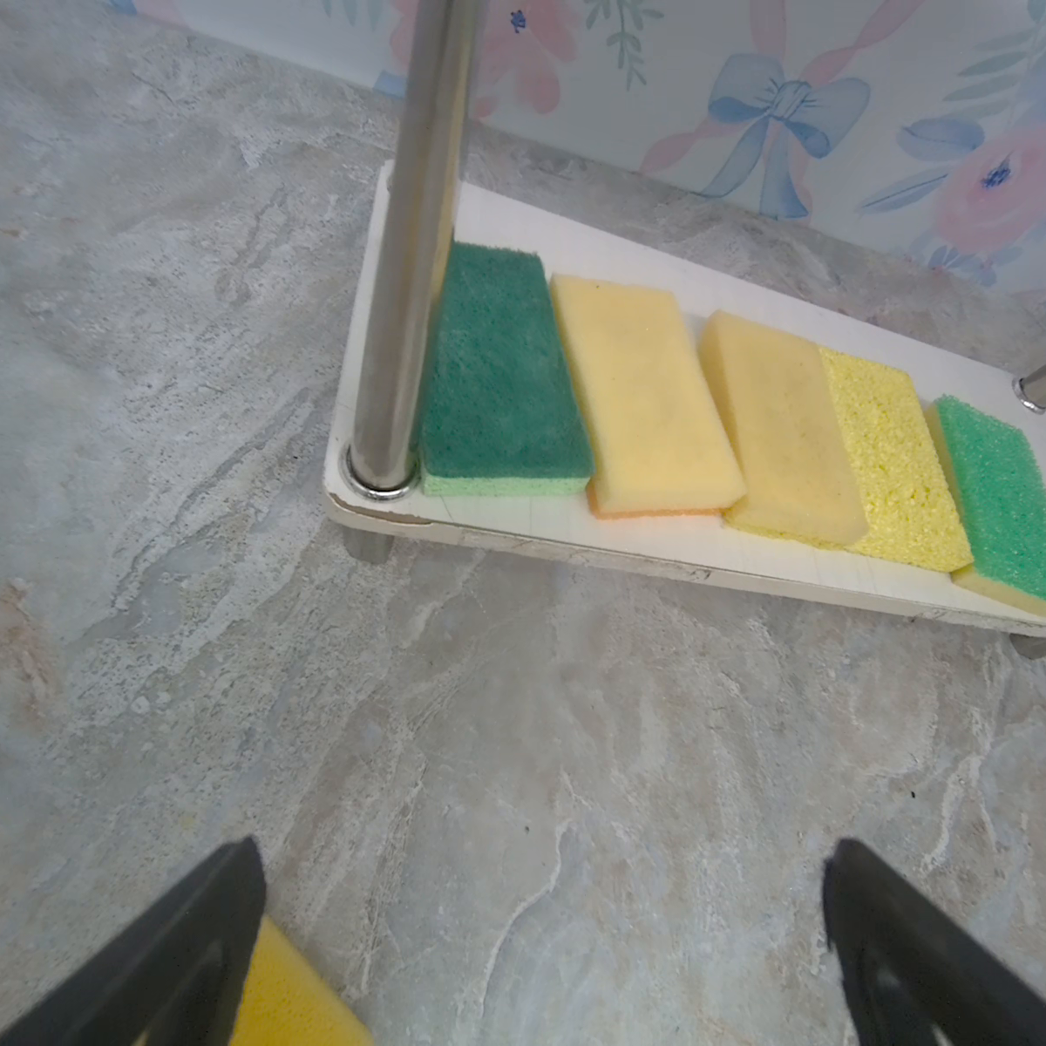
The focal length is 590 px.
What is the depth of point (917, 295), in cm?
60.3
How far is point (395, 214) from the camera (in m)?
0.13
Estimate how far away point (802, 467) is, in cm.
28.5
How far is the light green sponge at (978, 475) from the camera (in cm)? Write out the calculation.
Physical size ≈ 12.5 cm
Edges: (951, 397), (1026, 610)
Size in the image = √((1026 - 951)² + (610 - 397)²) = 226 px
Depth = focal length × physical size / size in the image = 590 × 12.5 / 226 = 32.6 cm
